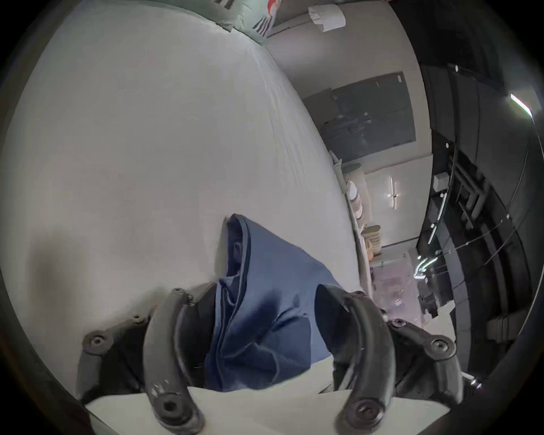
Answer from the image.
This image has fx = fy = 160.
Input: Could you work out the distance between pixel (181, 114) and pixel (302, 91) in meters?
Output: around 2.75 m
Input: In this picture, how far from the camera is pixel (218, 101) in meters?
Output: around 0.18 m
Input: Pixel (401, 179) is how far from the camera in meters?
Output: around 2.88 m
